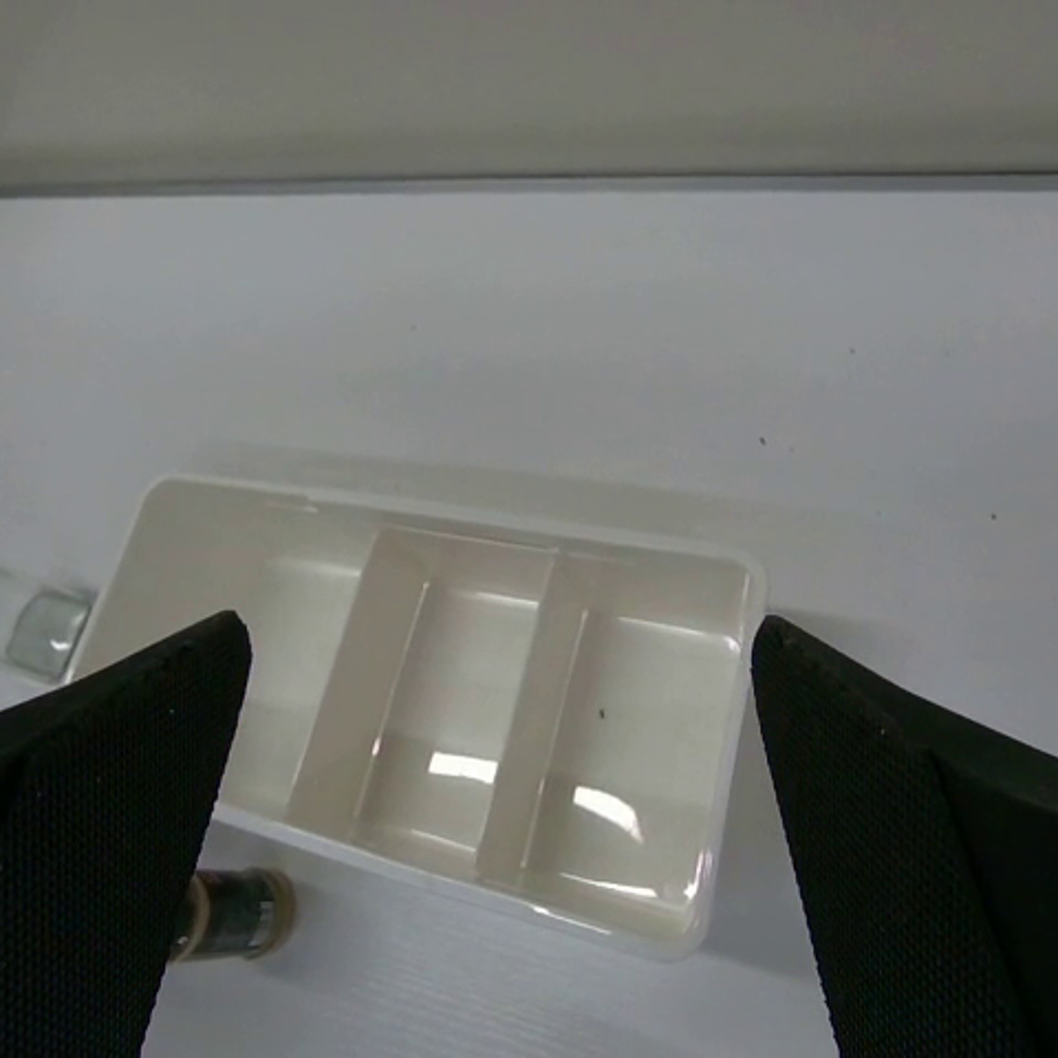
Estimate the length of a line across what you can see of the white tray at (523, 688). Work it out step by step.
Real size ≈ 14.3 cm
Edges: (377, 871), (443, 506)
Size in the image = √((443 - 377)² + (871 - 506)²) = 371 px
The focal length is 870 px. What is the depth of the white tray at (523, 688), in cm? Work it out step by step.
Depth = focal length · real size / size in the image = 870 · 14.3 / 371 = 33.5 cm
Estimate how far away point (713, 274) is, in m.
0.477
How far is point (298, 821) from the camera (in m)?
0.365
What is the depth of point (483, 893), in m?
0.297
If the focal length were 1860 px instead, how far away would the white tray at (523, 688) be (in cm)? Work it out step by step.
Depth = focal length · real size / size in the image = 1860 · 14.3 / 371 = 71.7 cm
